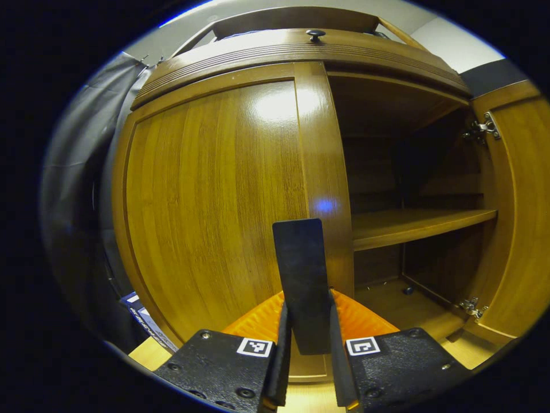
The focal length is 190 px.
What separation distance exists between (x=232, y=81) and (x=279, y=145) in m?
0.102

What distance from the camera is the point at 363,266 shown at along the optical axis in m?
0.484

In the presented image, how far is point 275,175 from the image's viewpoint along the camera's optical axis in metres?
0.144

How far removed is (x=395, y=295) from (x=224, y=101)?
60.6 centimetres

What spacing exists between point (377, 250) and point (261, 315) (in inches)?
19.51

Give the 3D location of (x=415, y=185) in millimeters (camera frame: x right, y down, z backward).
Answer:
(337, -61, -347)

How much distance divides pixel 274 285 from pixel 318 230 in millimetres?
81

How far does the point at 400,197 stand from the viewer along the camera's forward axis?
16.46 inches

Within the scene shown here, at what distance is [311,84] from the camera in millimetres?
136

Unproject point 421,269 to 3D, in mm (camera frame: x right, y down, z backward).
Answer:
(392, 201, -352)

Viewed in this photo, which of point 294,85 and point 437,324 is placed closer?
point 294,85

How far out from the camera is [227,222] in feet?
0.488

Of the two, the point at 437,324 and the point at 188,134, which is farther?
the point at 437,324

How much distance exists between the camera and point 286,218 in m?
0.144

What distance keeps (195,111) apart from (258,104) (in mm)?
67

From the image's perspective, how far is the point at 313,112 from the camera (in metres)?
0.136

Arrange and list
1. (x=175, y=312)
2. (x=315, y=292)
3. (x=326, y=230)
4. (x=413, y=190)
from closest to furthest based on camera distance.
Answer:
(x=315, y=292) < (x=326, y=230) < (x=175, y=312) < (x=413, y=190)

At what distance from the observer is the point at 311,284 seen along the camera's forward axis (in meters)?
0.103

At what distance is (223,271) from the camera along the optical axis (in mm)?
150

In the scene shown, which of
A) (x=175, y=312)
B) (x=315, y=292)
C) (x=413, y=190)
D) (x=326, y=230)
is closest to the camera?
(x=315, y=292)

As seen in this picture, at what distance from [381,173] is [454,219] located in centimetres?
32.7

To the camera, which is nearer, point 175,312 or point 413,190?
point 175,312

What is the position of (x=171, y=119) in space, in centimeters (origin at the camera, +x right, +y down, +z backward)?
(-11.7, -10.5, -15.4)
